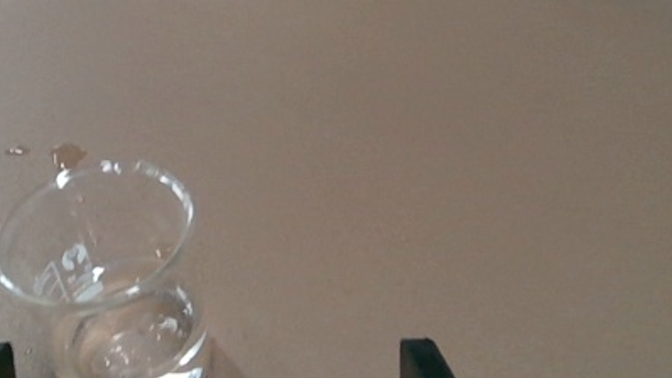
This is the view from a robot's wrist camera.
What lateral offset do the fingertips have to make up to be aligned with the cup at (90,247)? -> 4.3 centimetres left.
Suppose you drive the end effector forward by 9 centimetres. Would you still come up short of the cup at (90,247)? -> Nope.
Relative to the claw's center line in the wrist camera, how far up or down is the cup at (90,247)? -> 0.8 centimetres up.
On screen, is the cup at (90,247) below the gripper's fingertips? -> Nope.
